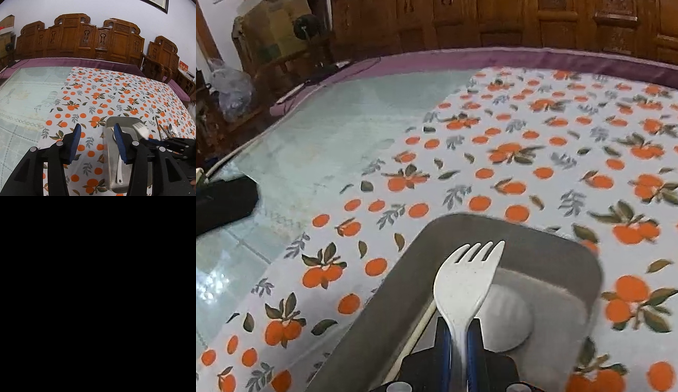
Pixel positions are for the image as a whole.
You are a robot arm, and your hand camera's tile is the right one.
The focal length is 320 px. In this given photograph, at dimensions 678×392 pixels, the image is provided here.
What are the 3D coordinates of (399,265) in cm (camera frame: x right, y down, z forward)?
(-2.4, 4.4, 19.9)

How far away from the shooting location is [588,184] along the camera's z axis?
11.39 inches

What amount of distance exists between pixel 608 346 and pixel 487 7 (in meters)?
1.338

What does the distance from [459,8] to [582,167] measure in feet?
4.002

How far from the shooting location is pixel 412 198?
340 millimetres

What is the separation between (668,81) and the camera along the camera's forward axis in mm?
712

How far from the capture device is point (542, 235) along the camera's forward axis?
0.624ft

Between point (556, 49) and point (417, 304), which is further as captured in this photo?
point (556, 49)

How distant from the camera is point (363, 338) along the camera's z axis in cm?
17.8

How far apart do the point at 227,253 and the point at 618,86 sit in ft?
2.195

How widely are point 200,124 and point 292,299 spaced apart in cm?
145.4

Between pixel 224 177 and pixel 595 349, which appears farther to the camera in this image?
pixel 224 177

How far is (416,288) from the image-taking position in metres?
0.216

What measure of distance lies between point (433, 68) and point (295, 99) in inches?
26.47

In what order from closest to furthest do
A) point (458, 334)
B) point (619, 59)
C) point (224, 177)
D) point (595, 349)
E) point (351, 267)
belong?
point (458, 334) → point (595, 349) → point (351, 267) → point (224, 177) → point (619, 59)

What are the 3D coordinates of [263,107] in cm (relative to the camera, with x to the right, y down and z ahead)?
(-99.8, -54.8, 159.2)

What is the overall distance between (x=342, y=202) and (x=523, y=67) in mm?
790

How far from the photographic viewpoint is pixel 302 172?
1.593ft

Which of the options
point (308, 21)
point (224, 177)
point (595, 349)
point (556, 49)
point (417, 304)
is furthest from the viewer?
point (308, 21)

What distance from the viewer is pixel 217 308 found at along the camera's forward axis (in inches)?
11.87

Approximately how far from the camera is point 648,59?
0.867 m

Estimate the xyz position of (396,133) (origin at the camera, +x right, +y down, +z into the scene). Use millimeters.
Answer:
(-63, -96, 482)

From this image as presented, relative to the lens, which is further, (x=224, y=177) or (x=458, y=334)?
(x=224, y=177)
